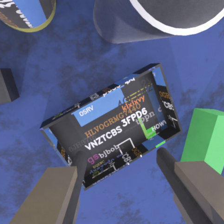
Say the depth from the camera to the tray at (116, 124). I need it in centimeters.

Approximately 20.8 cm.

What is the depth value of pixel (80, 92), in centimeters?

Approximately 18.6 cm.

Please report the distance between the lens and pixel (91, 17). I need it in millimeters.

Approximately 168 mm.

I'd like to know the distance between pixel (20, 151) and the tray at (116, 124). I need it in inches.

Approximately 4.9 in.

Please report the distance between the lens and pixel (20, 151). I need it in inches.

Approximately 7.3 in.

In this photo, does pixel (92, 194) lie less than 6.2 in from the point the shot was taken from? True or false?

False.

